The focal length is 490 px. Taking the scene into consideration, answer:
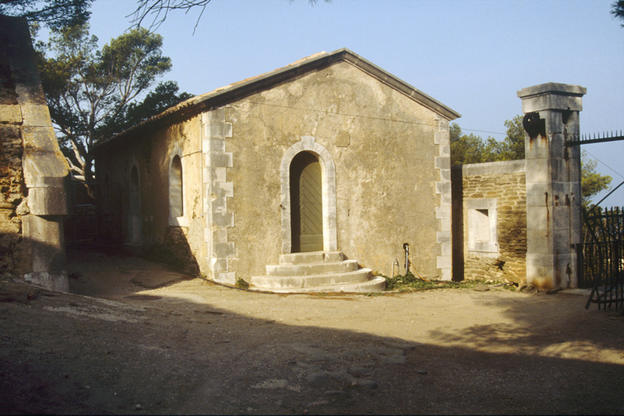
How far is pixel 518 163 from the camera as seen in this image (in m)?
10.7

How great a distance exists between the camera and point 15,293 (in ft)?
19.1

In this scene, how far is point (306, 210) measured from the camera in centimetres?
1059

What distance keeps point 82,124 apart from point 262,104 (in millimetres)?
17710

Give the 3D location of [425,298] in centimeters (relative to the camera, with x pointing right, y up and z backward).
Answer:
(217, -174, -938)

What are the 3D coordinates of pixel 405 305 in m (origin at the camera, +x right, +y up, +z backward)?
(1.64, -1.69, -8.53)

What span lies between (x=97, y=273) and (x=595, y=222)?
9.31 m

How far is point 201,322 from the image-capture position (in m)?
6.45

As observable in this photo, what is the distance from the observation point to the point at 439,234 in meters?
11.6

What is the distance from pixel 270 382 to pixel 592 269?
26.2 feet

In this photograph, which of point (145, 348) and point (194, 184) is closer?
point (145, 348)

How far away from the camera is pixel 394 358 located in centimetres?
527

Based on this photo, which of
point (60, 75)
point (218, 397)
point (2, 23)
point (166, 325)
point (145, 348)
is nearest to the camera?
point (218, 397)

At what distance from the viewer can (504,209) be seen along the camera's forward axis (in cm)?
1100

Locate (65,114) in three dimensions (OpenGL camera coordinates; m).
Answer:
(-11.80, 4.45, -23.41)

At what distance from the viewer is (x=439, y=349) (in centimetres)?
571

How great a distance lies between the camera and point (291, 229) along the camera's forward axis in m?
10.2

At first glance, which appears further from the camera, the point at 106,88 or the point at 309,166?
the point at 106,88

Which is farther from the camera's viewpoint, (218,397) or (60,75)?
(60,75)

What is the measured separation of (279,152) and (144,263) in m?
4.41

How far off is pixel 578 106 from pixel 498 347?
680 cm

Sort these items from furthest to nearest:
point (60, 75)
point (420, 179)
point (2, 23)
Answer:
point (60, 75)
point (420, 179)
point (2, 23)

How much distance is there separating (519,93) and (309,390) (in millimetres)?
8761
